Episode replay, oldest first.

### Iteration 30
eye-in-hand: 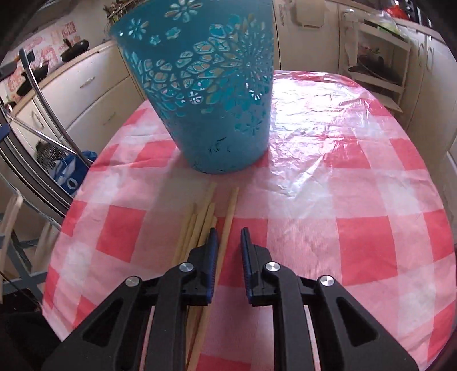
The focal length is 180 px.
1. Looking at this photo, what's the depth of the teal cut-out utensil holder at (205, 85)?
94 millimeters

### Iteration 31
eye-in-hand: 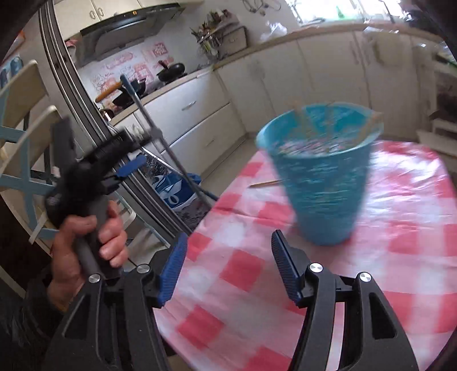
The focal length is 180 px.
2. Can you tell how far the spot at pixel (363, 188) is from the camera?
149 millimeters
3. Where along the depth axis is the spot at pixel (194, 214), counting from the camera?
847 millimeters
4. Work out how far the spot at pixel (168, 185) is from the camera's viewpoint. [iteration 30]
173 millimeters
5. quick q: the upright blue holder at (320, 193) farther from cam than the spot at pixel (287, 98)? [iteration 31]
Nope
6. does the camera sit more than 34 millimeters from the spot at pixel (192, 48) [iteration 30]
Yep
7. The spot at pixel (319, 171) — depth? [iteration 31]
128 millimeters
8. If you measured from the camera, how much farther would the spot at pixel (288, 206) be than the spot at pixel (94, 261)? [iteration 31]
157 millimeters
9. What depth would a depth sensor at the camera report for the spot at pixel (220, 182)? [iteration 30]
166 millimeters
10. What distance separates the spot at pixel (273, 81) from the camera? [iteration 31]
1032 millimeters
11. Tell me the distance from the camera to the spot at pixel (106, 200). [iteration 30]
177 millimeters
